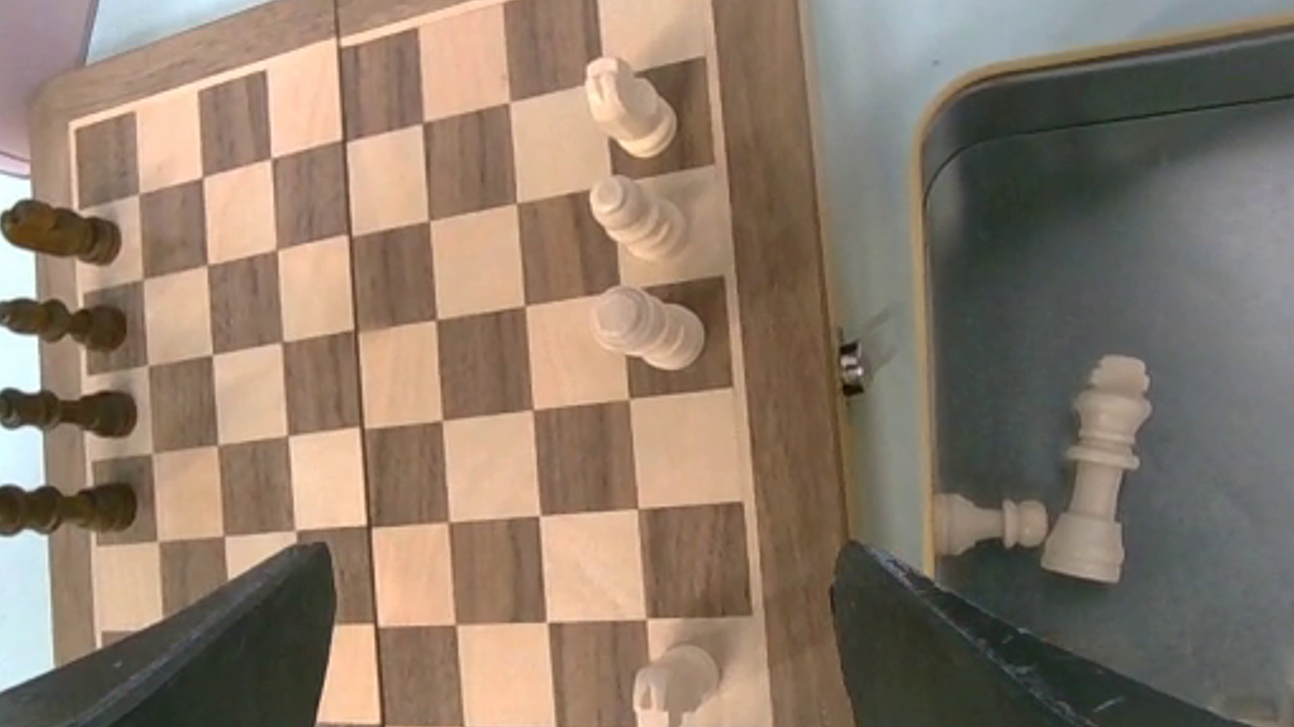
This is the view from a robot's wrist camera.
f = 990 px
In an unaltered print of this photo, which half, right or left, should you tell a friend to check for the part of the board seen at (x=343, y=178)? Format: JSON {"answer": "left"}
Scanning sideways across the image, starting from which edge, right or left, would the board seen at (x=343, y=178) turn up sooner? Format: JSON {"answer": "left"}
